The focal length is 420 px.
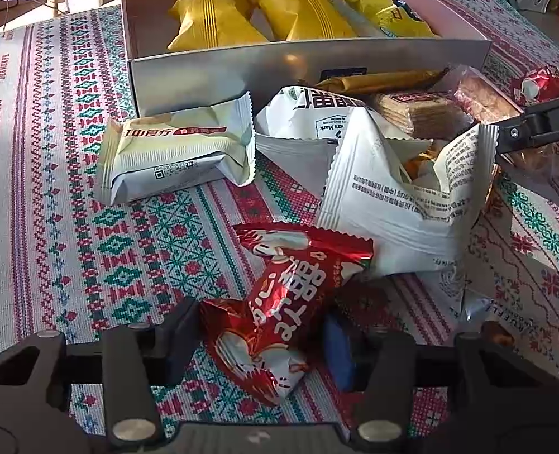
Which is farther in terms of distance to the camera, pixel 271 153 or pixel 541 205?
pixel 541 205

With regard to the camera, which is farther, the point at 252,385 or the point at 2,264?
the point at 2,264

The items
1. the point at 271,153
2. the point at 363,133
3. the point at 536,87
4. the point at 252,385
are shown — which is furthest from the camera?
the point at 536,87

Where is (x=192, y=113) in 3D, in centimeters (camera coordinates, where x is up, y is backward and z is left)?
(6.1, -21.6, 4.7)

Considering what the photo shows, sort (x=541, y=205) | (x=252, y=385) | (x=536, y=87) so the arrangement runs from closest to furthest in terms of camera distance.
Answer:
(x=252, y=385) → (x=541, y=205) → (x=536, y=87)

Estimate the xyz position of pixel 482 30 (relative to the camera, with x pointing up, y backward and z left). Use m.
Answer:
(0.208, -0.373, -0.222)

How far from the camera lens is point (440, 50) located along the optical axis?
0.240m

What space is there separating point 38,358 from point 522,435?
95 mm

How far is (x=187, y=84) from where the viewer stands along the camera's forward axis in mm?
208

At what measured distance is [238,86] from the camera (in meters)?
0.218

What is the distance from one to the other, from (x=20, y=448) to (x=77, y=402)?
3.75 inches

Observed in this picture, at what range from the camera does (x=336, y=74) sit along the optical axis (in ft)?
0.761

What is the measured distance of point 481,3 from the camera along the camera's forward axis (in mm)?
433

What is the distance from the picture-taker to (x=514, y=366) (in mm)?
79

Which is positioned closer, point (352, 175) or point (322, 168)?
point (352, 175)

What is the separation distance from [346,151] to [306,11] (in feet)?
0.419

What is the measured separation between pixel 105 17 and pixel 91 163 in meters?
0.194

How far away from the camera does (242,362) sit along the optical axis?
5.25 inches

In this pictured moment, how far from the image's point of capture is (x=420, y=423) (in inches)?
5.46

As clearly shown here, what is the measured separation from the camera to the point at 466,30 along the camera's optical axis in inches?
10.50

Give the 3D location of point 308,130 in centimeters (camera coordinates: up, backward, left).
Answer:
(4.2, -17.8, -1.3)

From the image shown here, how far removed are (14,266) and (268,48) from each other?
0.549 ft

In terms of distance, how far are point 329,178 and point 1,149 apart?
188 mm
